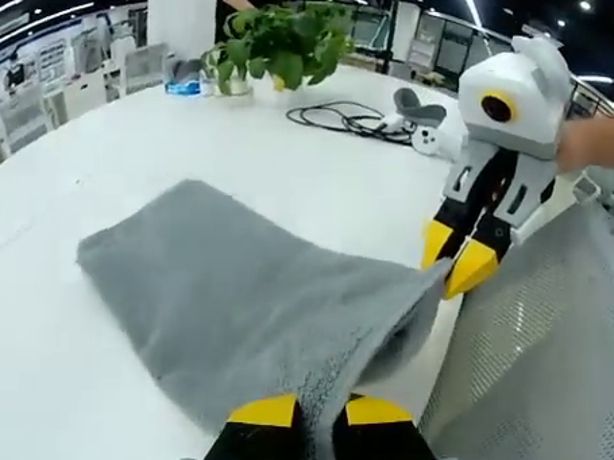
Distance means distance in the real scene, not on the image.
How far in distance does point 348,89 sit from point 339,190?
774 mm

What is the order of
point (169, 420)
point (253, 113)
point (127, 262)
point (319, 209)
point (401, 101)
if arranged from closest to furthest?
point (169, 420) < point (127, 262) < point (319, 209) < point (253, 113) < point (401, 101)

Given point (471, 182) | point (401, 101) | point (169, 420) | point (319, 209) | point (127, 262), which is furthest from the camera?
point (401, 101)

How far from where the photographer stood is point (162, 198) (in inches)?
13.93

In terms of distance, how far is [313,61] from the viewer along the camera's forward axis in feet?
1.944

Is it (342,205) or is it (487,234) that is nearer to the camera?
(487,234)

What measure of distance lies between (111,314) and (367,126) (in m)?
0.640

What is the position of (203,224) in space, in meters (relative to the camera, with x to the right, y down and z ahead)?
(-0.121, -0.008, 0.318)

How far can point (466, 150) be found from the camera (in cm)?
21.3

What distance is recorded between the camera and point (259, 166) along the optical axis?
0.446 metres

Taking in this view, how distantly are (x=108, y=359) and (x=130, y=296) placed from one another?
0.220ft

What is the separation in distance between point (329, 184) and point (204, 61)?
2.086ft

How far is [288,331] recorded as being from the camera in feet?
0.726

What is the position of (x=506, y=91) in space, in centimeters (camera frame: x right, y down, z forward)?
(13.3, -10.2, 14.5)

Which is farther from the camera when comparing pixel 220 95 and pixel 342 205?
pixel 220 95

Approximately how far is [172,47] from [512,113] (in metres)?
3.280

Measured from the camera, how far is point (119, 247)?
0.279 metres

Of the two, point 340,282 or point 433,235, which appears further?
point 340,282

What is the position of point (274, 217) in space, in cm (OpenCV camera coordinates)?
(-4.0, -1.5, 34.9)

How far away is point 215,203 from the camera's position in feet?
1.152

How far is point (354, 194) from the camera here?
0.408m

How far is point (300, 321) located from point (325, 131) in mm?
472

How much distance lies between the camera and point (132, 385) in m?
0.175
